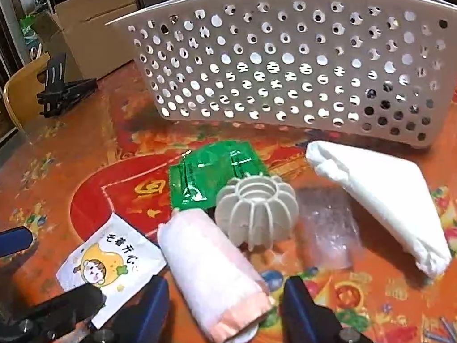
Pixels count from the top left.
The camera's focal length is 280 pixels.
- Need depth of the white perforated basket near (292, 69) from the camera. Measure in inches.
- Looks like 6.6 inches.
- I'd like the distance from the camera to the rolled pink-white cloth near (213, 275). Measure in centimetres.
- It's roughly 11.7 centimetres from the lens.
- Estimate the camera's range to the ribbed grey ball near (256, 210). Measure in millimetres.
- Roughly 130 millimetres from the viewpoint.
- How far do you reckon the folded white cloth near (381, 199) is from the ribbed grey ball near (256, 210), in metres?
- ~0.065 metres
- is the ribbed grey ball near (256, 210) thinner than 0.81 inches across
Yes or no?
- No.
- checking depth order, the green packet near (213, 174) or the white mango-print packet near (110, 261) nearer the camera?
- The white mango-print packet, it seems.
